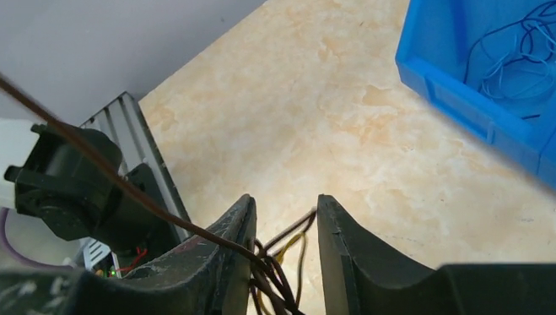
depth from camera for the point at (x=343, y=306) 82mm
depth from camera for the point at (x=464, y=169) 301mm
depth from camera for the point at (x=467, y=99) 275mm
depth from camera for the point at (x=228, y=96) 511mm
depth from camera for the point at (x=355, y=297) 68mm
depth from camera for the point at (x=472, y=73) 345mm
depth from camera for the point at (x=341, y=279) 85mm
